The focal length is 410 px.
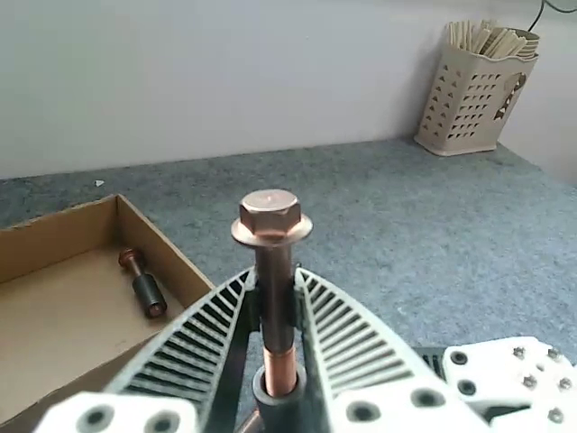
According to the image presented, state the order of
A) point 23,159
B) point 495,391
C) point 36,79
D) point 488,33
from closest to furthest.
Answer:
point 495,391 → point 36,79 → point 23,159 → point 488,33

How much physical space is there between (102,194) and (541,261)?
0.505m

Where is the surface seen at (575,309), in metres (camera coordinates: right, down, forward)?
(0.293, 0.096, 0.415)

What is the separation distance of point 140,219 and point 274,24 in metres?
0.291

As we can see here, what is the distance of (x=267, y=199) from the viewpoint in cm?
11.0

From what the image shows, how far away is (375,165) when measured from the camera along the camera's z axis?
608 millimetres

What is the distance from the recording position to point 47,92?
417mm

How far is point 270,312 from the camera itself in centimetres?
11.9

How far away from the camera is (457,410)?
0.069 m

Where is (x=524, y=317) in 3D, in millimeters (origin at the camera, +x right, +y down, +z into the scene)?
(227, 98, 394)

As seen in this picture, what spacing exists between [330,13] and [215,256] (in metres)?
0.338

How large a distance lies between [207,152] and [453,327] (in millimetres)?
362

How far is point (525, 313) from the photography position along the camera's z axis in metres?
0.400

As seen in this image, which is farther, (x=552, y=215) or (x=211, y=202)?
(x=552, y=215)

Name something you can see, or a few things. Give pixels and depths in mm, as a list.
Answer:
- copper bolt [273, 226]: 106 mm

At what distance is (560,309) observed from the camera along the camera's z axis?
411 mm

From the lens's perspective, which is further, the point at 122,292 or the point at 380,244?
the point at 380,244

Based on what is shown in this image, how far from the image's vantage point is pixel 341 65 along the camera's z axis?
562mm
